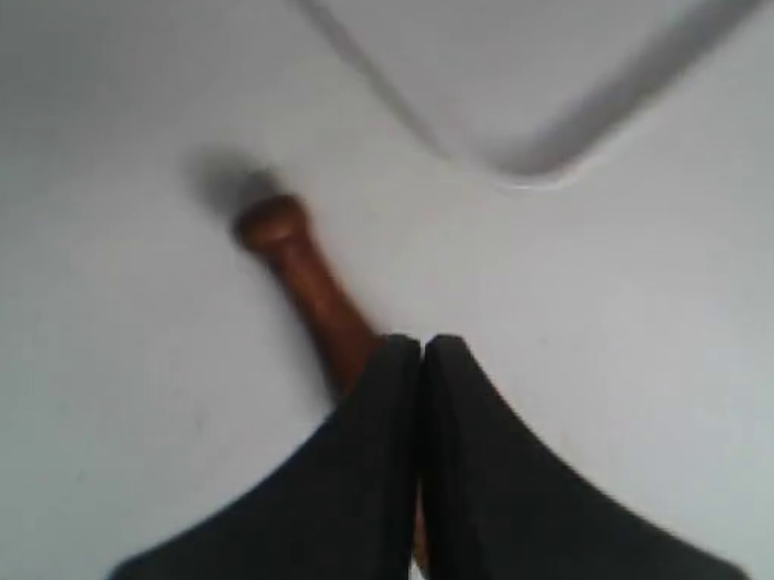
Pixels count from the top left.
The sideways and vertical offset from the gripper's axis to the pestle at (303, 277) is 35 mm to the left and 27 mm down.
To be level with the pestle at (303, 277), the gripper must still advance 118 mm.
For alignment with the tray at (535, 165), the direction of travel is right.
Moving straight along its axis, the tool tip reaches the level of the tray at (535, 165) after 139 mm.
